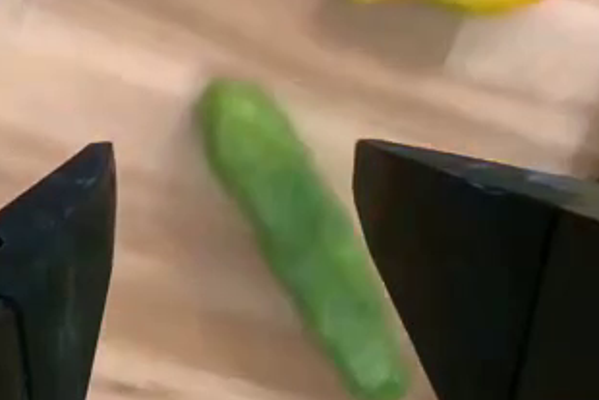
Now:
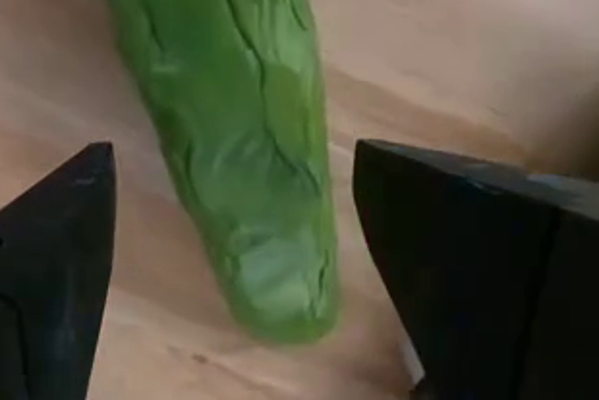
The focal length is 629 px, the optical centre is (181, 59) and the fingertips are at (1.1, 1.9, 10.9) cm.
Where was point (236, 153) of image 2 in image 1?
[334, 301]
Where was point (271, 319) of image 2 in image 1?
[371, 390]
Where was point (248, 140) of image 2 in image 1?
[339, 293]
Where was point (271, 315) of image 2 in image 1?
[371, 387]
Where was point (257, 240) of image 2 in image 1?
[360, 348]
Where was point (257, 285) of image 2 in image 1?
[360, 371]
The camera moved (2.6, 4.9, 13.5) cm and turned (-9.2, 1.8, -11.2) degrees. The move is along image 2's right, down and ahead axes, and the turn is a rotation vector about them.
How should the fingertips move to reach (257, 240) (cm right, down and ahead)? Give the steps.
In image 1: (360, 348)
Lens distortion: small, but the shift is too small to rely on once the turn is undone
Estimated depth ≈ 13.2 cm
Right of the camera = (x − centre x) × depth ÷ focal length = (257 − 181) × 13.2 ÷ 629 = 1.6 cm
Down from the camera = (y − centre y) × depth ÷ focal length = (240 − 59) × 13.2 ÷ 629 = 3.8 cm
From the fingertips = (right, down, depth) − fingertips = (1.6, 3.8, 13.2) − (1.1, 1.9, 10.9) = (0.5, 1.9, 2.3) cm
Between the fingers? no
